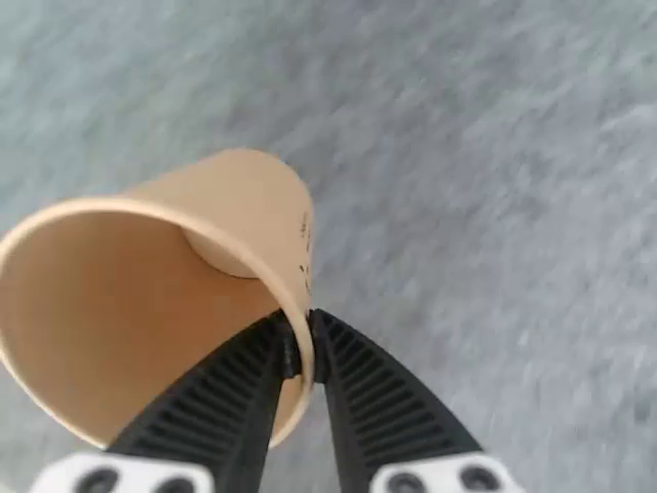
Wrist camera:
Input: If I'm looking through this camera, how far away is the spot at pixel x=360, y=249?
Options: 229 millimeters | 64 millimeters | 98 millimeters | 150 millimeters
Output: 229 millimeters
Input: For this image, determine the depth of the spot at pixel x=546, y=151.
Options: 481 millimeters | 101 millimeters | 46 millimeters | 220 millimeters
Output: 220 millimeters
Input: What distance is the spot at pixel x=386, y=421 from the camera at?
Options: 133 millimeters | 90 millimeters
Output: 90 millimeters
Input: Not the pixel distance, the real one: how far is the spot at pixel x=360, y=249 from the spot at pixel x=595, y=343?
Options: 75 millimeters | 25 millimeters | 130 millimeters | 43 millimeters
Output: 130 millimeters
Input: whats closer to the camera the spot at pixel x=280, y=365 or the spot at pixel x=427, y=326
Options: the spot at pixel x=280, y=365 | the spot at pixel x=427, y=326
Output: the spot at pixel x=280, y=365
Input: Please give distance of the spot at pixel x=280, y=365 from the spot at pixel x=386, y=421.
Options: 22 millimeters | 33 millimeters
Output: 33 millimeters
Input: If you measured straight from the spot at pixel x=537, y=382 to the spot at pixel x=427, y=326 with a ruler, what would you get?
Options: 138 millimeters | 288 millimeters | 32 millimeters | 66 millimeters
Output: 66 millimeters
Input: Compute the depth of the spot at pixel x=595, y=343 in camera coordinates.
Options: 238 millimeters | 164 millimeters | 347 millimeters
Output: 238 millimeters
